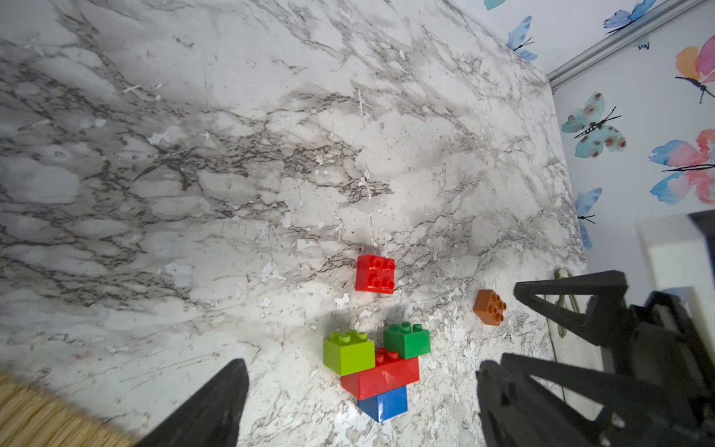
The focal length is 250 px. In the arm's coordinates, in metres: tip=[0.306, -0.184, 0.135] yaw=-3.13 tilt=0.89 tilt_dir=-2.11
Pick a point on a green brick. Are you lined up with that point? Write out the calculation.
Green brick: pixel (348, 351)
Going straight down, the gripper lands at: (274, 333)
Offset right in the picture ≈ 0.048 m
Offset up in the picture ≈ -0.013 m
Picture right, in the arm's axes = (cos(yaw), sin(yaw)) = (cos(-3.13), sin(-3.13)) = (-1.000, -0.012)
Picture up, in the arm's axes = (-sin(yaw), cos(yaw)) = (0.012, -1.000)
Move = offset right × picture right + offset up × picture up = 0.048 × (-1.000, -0.012) + (-0.013) × (0.012, -1.000) = (-0.048, 0.012) m
Target = tip + move = (0.306, -0.184) + (-0.048, 0.012) = (0.258, -0.172) m
Length of the move = √((-0.048)² + 0.012²) = 0.049 m
Lined up (within 0.02 m)? 0.049 ≥ 0.02, so no
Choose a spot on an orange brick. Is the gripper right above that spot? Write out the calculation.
Orange brick: pixel (490, 308)
Going straight down, the gripper lands at: (274, 333)
Offset right in the picture ≈ 0.252 m
Offset up in the picture ≈ 0.013 m
Picture right, in the arm's axes = (cos(yaw), sin(yaw)) = (cos(-3.13), sin(-3.13)) = (-1.000, -0.012)
Picture up, in the arm's axes = (-sin(yaw), cos(yaw)) = (0.012, -1.000)
Move = offset right × picture right + offset up × picture up = 0.252 × (-1.000, -0.012) + 0.013 × (0.012, -1.000) = (-0.252, -0.016) m
Target = tip + move = (0.306, -0.184) + (-0.252, -0.016) = (0.054, -0.200) m
Length of the move = √((-0.252)² + (-0.016)²) = 0.253 m
Lined up (within 0.02 m)? 0.253 ≥ 0.02, so no
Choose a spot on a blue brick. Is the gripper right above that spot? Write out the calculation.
Blue brick: pixel (385, 405)
Going straight down, the gripper lands at: (274, 333)
Offset right in the picture ≈ 0.084 m
Offset up in the picture ≈ -0.054 m
Picture right, in the arm's axes = (cos(yaw), sin(yaw)) = (cos(-3.13), sin(-3.13)) = (-1.000, -0.012)
Picture up, in the arm's axes = (-sin(yaw), cos(yaw)) = (0.012, -1.000)
Move = offset right × picture right + offset up × picture up = 0.084 × (-1.000, -0.012) + (-0.054) × (0.012, -1.000) = (-0.085, 0.053) m
Target = tip + move = (0.306, -0.184) + (-0.085, 0.053) = (0.221, -0.131) m
Length of the move = √((-0.085)² + 0.053²) = 0.100 m
Lined up (within 0.02 m)? 0.100 ≥ 0.02, so no
